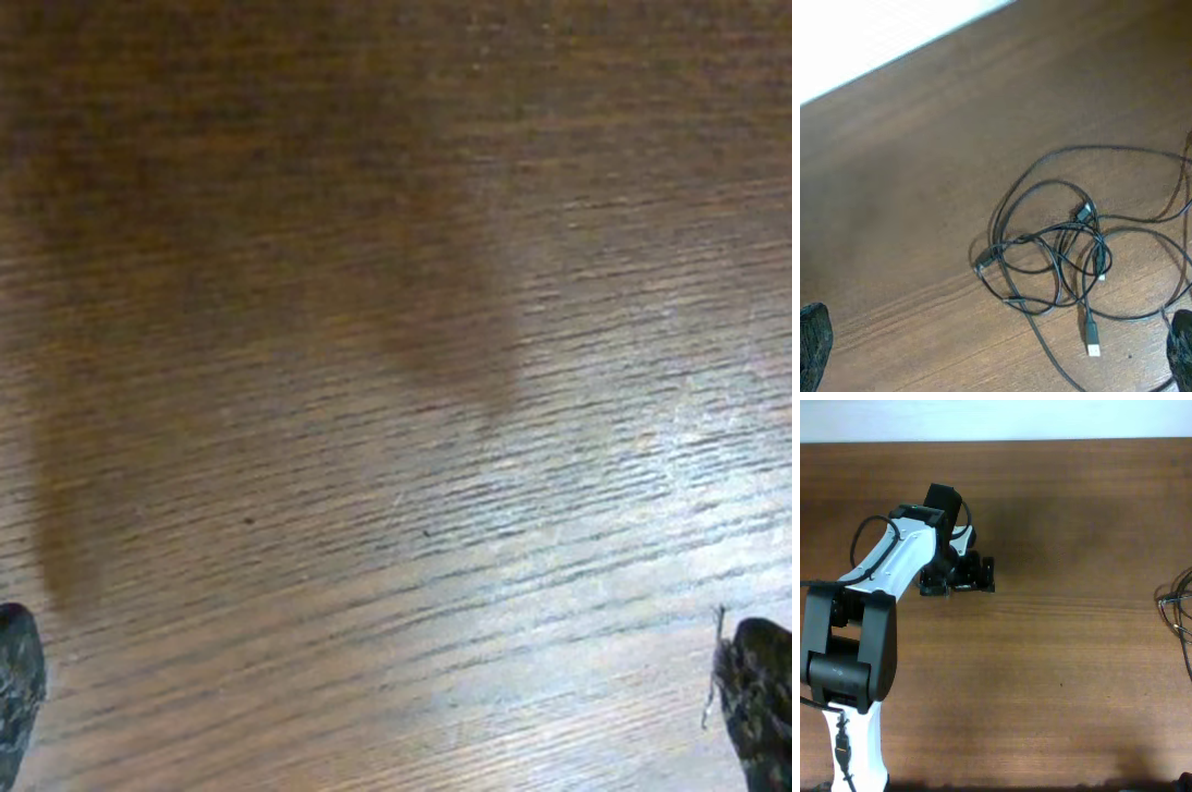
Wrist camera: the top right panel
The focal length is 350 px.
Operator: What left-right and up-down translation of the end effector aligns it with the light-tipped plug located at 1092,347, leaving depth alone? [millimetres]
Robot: Right 102 mm; down 260 mm.
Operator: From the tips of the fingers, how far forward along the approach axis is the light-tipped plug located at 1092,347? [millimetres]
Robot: 226 mm.
